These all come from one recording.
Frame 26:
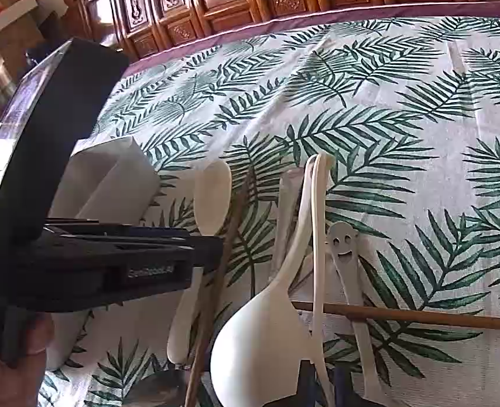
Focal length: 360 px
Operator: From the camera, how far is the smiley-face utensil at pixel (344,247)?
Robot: 0.201 metres.
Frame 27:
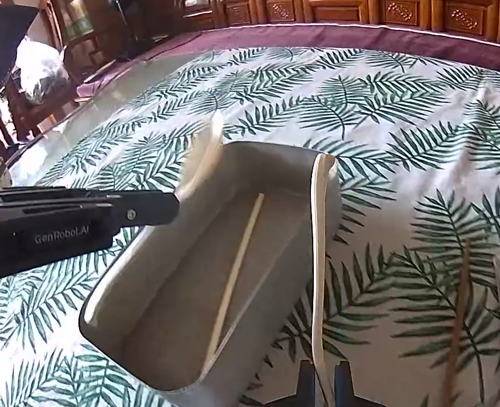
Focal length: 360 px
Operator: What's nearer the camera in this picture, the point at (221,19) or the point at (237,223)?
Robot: The point at (237,223).
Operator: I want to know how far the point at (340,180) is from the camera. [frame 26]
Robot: 0.246 metres.
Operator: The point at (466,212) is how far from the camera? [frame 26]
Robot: 0.187 metres.
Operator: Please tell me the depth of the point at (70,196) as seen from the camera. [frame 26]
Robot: 0.364 metres.
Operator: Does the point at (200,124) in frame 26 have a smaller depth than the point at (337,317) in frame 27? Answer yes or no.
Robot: No.
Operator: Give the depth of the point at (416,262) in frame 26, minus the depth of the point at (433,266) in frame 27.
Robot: -0.058 metres.
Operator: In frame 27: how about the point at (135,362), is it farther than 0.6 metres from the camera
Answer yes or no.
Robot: No.
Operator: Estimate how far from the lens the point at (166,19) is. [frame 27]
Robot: 1.711 metres.
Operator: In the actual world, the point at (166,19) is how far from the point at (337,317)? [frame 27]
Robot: 1.901 metres.
